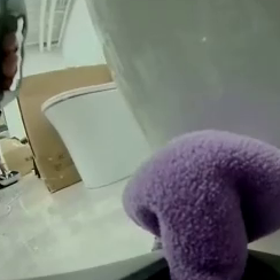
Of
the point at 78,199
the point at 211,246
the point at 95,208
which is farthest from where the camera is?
the point at 78,199

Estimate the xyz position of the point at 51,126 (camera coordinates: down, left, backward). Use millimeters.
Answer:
(-76, 481, -972)

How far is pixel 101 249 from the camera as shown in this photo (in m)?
0.344

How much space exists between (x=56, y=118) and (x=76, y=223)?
0.428 m

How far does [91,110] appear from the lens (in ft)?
2.391

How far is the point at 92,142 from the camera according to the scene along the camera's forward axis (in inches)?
29.51

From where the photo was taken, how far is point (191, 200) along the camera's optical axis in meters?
0.065

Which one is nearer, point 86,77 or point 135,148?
point 135,148

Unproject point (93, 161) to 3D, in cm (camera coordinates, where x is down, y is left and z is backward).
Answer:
(8.6, 19.7, -76.2)

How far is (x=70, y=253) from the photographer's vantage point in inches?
14.47

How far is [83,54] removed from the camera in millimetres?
2405

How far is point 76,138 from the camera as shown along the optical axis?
0.752m

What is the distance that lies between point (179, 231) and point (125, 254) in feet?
0.995

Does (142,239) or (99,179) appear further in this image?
(99,179)

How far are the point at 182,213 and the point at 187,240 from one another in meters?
0.012

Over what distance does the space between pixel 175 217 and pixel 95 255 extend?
352 millimetres

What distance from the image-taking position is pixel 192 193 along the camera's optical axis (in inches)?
2.57

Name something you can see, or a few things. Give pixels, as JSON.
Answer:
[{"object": "fluffy purple cloth", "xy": [213, 206]}]
